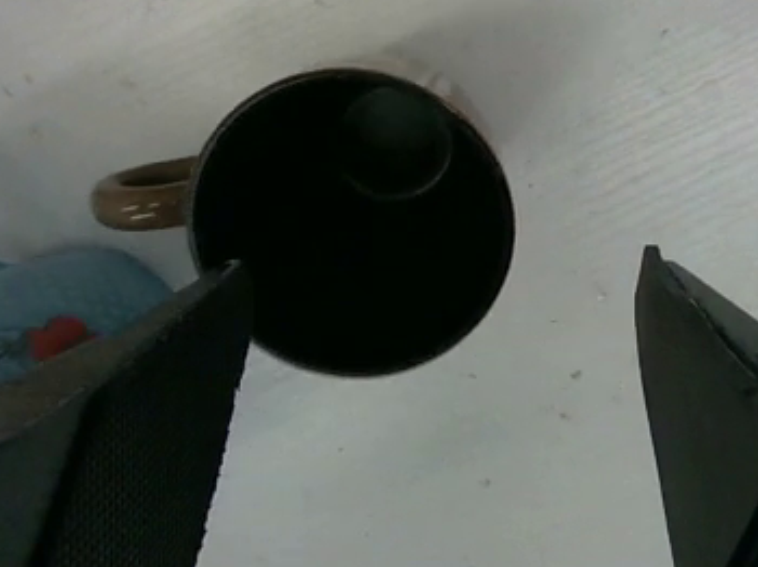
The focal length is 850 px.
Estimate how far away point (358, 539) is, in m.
0.30
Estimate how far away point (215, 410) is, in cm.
12.2
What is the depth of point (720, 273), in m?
0.27
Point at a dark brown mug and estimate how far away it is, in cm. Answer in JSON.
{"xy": [349, 182], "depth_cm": 25.4}
